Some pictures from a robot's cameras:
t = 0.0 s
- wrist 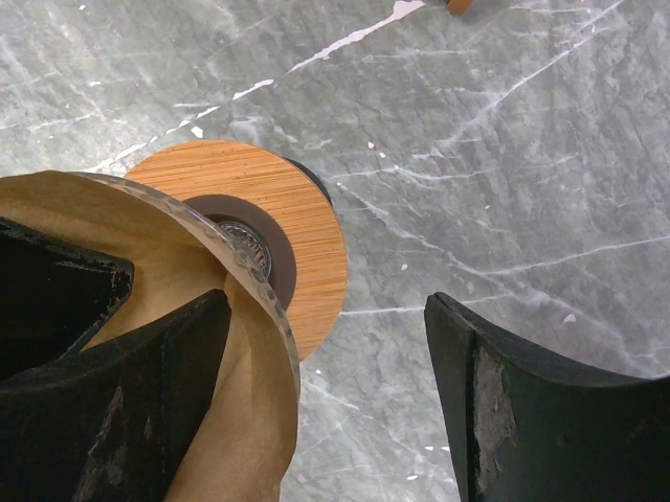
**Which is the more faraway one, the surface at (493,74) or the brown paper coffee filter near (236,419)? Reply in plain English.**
The surface at (493,74) is further.

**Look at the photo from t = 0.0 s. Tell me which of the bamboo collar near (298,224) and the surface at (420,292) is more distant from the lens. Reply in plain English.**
The more distant is the surface at (420,292).

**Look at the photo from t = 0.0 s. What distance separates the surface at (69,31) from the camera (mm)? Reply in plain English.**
The depth is 271mm.

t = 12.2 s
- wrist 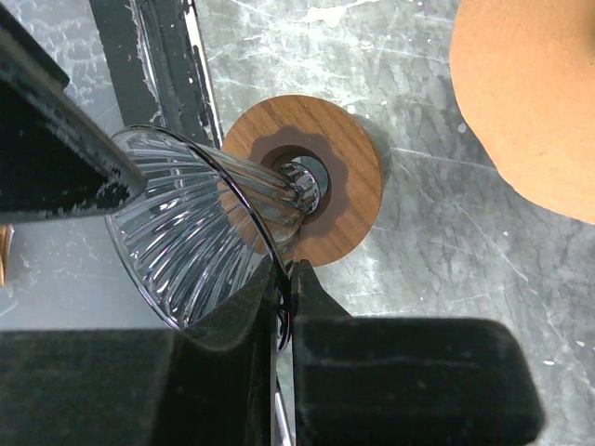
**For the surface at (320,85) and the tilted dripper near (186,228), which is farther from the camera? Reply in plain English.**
The surface at (320,85) is more distant.

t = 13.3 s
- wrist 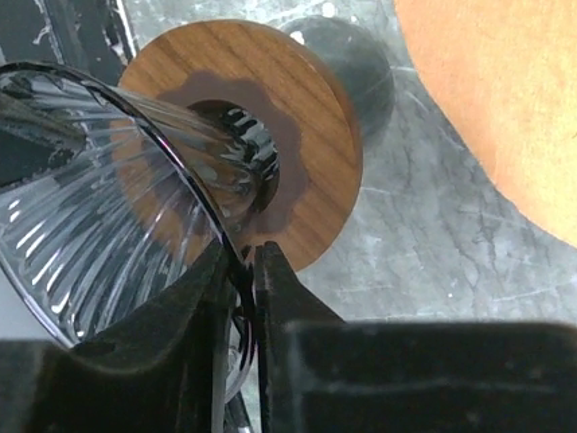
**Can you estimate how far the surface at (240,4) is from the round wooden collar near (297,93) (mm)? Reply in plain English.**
169mm or so.

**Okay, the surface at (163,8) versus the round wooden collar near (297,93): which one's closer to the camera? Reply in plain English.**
Going with the round wooden collar near (297,93).

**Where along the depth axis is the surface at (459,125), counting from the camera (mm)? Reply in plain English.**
That's 83mm.

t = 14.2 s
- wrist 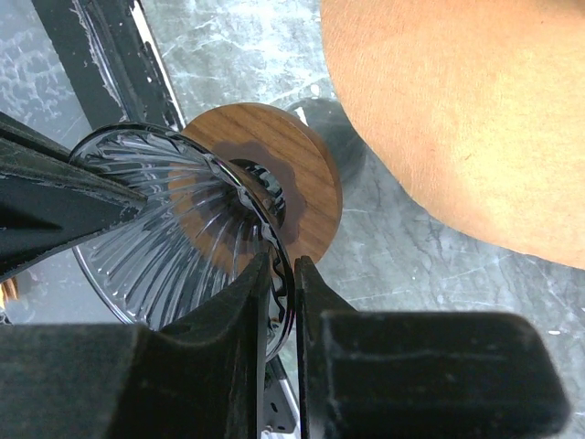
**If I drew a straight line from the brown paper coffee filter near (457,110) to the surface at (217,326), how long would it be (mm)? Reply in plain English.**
approx 76mm

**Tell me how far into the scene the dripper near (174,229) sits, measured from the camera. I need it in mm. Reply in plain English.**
Roughly 186mm from the viewpoint.

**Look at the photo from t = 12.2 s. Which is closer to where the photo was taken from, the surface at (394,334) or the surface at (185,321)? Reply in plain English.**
The surface at (394,334) is closer to the camera.

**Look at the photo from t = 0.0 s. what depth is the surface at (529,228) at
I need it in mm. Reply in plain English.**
The surface at (529,228) sits about 309mm away.

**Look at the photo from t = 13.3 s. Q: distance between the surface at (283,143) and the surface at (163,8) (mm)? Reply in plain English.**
Approximately 202mm.

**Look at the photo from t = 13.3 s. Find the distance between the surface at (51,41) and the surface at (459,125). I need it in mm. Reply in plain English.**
Close to 358mm.

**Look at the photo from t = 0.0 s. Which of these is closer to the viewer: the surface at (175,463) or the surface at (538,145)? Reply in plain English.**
The nearer one is the surface at (175,463).

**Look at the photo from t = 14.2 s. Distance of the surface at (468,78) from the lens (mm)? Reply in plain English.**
I'd say 93mm.

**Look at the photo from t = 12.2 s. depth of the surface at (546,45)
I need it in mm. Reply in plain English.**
The depth is 122mm.

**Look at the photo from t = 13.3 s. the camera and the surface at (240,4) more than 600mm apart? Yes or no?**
no

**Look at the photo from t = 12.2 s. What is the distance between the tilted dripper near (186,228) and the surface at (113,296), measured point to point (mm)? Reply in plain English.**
369mm or so.

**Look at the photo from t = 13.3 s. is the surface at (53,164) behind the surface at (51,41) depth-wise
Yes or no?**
no

